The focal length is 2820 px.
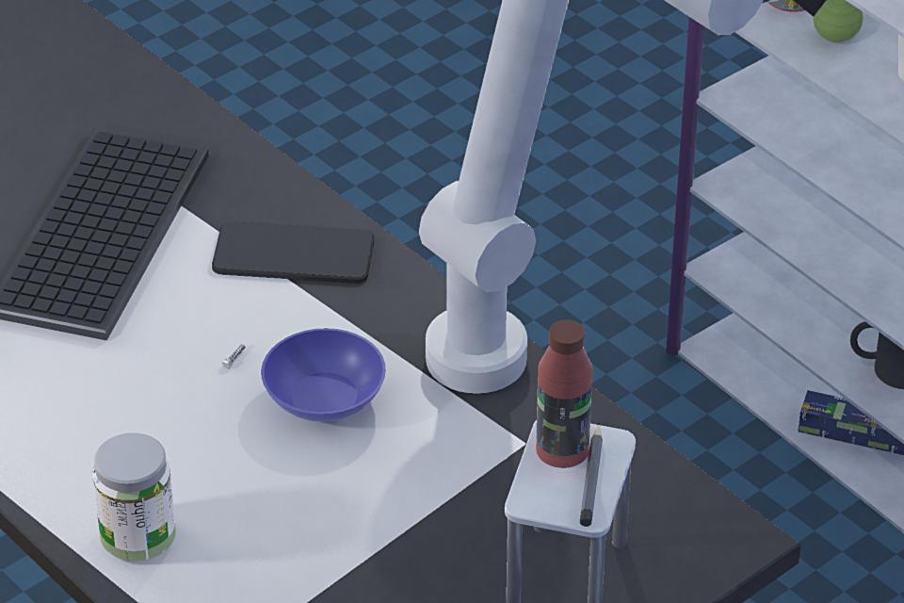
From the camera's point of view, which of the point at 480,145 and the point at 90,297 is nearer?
the point at 480,145

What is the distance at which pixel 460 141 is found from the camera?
14.384ft

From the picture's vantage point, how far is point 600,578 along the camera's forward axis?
8.099 feet

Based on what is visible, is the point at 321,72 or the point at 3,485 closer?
the point at 3,485

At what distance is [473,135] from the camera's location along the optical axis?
2.600 m

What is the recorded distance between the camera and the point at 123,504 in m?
2.519

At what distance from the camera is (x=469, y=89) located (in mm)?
4484

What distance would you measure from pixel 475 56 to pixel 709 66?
37.7 centimetres

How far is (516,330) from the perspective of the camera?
9.042 feet

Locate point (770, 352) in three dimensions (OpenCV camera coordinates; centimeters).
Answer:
(45.4, 7.3, 401.8)

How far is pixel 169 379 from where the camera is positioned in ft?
9.039

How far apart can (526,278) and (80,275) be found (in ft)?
4.561

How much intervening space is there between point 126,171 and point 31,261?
6.59 inches

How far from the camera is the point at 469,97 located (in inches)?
175.88

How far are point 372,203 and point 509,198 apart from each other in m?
1.666

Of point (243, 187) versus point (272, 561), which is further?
point (243, 187)

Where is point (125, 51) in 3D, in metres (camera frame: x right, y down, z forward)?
(-0.364, -0.279, 3.150)
